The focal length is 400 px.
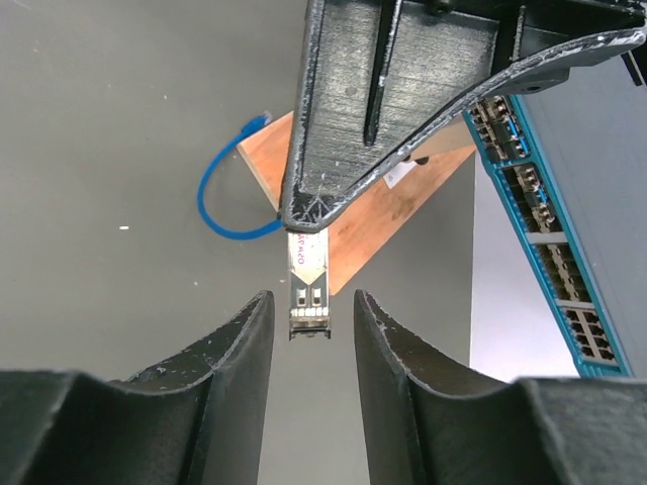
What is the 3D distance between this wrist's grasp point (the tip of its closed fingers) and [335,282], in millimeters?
368

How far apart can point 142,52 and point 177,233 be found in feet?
0.607

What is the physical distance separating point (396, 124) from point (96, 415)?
0.112 metres

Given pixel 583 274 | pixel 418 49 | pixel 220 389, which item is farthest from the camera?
pixel 583 274

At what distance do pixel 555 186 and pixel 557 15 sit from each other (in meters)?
0.171

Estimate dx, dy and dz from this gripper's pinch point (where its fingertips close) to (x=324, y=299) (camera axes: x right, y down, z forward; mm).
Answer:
(4, -2, -18)

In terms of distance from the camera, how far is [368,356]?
0.106m

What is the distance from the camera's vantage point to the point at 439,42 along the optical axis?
121 mm

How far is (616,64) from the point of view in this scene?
1.034 feet

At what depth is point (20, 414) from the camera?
0.103 feet

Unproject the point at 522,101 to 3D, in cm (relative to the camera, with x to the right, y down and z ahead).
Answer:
(12.2, -8.9, 24.2)

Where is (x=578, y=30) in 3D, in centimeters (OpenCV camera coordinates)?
(7.9, -6.7, 12.1)

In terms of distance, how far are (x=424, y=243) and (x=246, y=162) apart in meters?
0.323

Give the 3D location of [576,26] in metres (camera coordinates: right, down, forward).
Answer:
(0.078, -0.067, 0.120)

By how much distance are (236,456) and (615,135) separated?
0.364m

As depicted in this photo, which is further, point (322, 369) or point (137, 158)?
point (322, 369)

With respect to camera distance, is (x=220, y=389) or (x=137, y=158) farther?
(x=137, y=158)

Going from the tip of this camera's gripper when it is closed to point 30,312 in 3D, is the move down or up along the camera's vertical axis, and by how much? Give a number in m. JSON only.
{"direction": "down", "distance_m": 0.037}

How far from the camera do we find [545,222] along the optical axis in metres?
0.283

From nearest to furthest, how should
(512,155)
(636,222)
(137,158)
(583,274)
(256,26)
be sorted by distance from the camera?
(512,155) → (583,274) → (636,222) → (137,158) → (256,26)

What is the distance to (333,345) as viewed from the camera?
52.1 cm

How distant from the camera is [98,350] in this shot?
36.1cm

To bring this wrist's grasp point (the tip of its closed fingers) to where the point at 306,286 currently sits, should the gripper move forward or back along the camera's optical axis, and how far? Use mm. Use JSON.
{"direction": "back", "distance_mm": 18}

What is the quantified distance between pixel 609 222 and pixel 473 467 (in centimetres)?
33.1

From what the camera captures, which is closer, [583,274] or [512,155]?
[512,155]

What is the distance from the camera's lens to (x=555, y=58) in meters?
0.116

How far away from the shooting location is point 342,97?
121 millimetres
